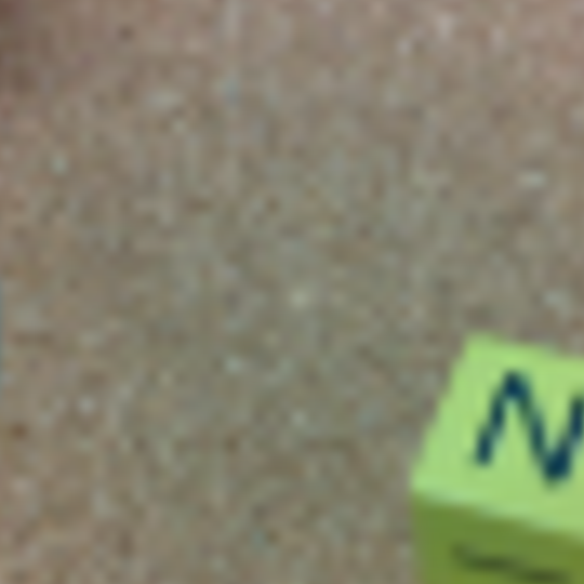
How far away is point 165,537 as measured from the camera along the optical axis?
0.264m

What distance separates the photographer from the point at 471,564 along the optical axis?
23.4 cm

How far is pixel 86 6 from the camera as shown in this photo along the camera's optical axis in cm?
37.7

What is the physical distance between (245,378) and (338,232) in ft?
0.145

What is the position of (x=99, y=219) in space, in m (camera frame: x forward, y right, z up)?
(0.323, -0.044, 0.017)

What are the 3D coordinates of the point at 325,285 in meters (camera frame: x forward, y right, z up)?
(0.301, 0.007, 0.001)

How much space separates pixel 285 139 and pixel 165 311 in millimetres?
58

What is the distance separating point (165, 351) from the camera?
0.295 m

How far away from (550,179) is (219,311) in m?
0.081

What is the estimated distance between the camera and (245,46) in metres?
0.359

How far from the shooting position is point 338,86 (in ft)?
1.130

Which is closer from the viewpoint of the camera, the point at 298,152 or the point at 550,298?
the point at 550,298

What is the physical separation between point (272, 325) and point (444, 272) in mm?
39

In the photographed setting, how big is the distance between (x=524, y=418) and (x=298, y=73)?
5.73 inches

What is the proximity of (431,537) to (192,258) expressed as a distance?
0.104m

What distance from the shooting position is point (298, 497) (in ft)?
0.872

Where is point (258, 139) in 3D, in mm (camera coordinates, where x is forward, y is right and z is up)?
(335, -8, 36)

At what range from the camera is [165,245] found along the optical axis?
315 millimetres

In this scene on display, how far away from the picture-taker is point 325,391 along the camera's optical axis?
28.2 centimetres

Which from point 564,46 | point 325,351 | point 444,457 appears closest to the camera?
point 444,457

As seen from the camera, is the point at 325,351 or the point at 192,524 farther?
the point at 325,351

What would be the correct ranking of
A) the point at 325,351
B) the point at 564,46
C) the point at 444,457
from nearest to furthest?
the point at 444,457 → the point at 325,351 → the point at 564,46

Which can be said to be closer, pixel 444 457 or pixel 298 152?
pixel 444 457
